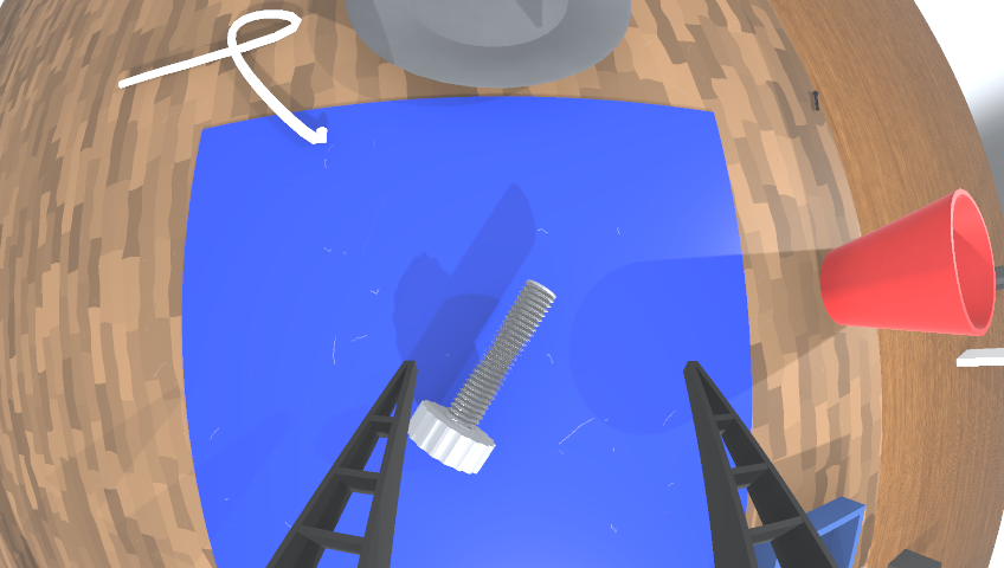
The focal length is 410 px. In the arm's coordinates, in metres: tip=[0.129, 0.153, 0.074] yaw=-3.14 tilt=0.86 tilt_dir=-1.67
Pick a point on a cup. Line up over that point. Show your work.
Cup: at (916, 272)
Going straight down, the gripper lands at: (517, 354)
Offset right in the picture ≈ 0.200 m
Offset up in the picture ≈ 0.036 m
Picture right, in the arm's axes = (cos(yaw), sin(yaw)) = (cos(-3.14), sin(-3.14)) = (-1.000, -0.002)
Picture up, in the arm's axes = (-sin(yaw), cos(yaw)) = (0.002, -1.000)
Move = offset right × picture right + offset up × picture up = 0.200 × (-1.000, -0.002) + 0.036 × (0.002, -1.000) = (-0.200, -0.036) m
New position = tip + move = (0.129, 0.153) + (-0.200, -0.036) = (-0.071, 0.117) m
Distance to move = √((-0.200)² + (-0.036)²) = 0.203 m
Lined up before the move (within 0.02 m)? 0.203 ≥ 0.02, so no
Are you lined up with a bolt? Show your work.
Bolt: at (461, 420)
Going straight down, the gripper lands at: (517, 354)
Offset right in the picture ≈ -0.027 m
Offset up in the picture ≈ -0.029 m
Picture right, in the arm's axes = (cos(yaw), sin(yaw)) = (cos(-3.14), sin(-3.14)) = (-1.000, -0.002)
Picture up, in the arm's axes = (-sin(yaw), cos(yaw)) = (0.002, -1.000)
Move = offset right × picture right + offset up × picture up = -0.027 × (-1.000, -0.002) + (-0.029) × (0.002, -1.000) = (0.027, 0.029) m
New position = tip + move = (0.129, 0.153) + (0.027, 0.029) = (0.156, 0.182) m
Distance to move = √(0.027² + 0.029²) = 0.040 m
Lined up (within 0.02 m)? 0.040 ≥ 0.02, so no
